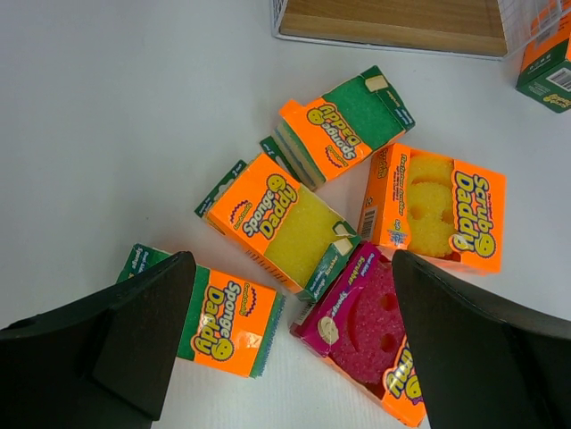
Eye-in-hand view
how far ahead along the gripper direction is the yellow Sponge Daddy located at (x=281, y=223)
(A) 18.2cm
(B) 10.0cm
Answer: B
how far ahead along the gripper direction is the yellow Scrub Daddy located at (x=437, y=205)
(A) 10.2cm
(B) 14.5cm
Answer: B
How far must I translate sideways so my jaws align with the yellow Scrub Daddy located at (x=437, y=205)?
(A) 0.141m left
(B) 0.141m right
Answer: B
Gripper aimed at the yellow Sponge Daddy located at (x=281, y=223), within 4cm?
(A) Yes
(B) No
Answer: B
